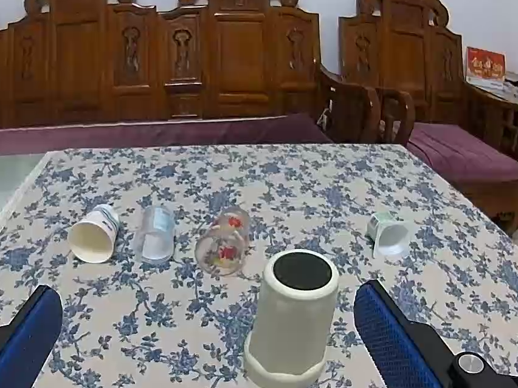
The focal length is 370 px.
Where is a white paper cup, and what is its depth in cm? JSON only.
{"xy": [95, 235], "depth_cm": 52.6}
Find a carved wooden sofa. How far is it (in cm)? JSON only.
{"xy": [149, 62], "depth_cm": 153.2}
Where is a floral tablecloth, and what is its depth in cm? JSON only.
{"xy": [162, 384], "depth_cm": 35.3}
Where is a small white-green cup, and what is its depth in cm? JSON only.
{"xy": [388, 235], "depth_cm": 53.1}
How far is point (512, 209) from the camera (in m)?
1.157
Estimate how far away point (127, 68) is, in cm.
153.4
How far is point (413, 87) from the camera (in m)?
1.574
